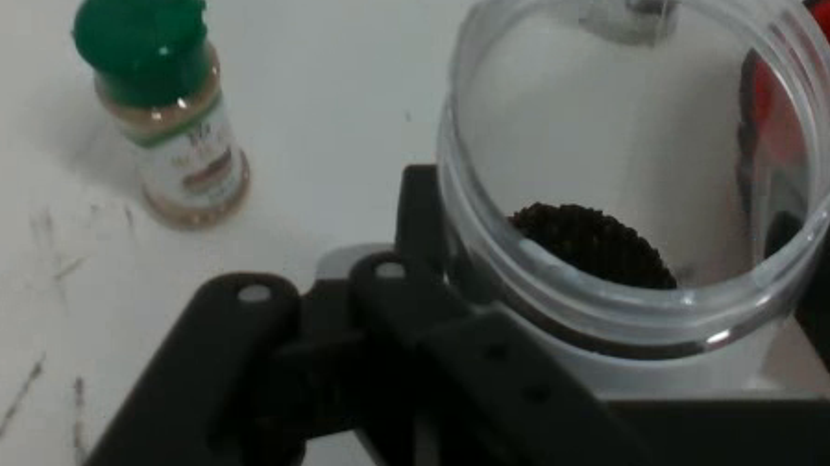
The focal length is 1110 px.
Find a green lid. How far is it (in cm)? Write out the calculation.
Pixel: (141, 26)
Endpoints: (75, 46), (206, 34)
Span in pixels = sqrt((206 - 75)^2 + (46 - 34)^2) = 132 px
Real span ≈ 3.6 cm
Distance = focal length * real span / span in pixels = 1110 * 3.6 / 132 = 30.3 cm
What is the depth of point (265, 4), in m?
0.451
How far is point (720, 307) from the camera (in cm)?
15.7
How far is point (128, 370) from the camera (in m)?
0.362
